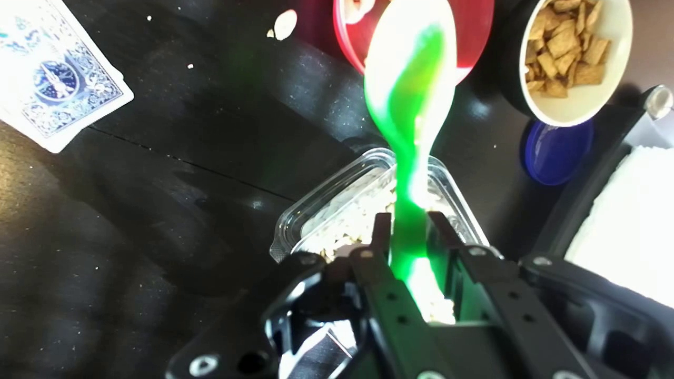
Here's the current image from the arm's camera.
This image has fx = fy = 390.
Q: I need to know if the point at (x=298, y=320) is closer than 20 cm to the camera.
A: yes
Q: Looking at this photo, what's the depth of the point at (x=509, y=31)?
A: approx. 30.2 cm
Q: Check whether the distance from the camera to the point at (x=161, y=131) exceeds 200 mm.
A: yes
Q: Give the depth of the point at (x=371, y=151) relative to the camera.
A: approx. 33.2 cm
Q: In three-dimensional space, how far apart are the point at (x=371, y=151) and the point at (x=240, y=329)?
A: approx. 25.5 cm
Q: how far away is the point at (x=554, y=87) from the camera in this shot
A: approx. 34.0 cm
